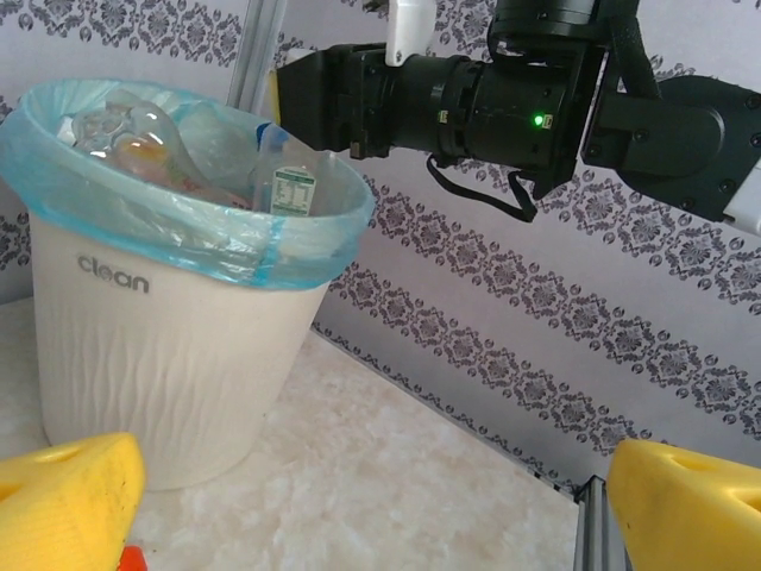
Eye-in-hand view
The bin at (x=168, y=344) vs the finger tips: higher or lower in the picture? Higher.
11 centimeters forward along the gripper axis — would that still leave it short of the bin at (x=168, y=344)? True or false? True.
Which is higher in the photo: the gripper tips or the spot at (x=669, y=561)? The gripper tips.
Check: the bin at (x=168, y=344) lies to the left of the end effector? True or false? True.
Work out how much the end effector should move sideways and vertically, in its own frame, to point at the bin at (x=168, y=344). Left: 14.5 centimeters and down: 10.5 centimeters.
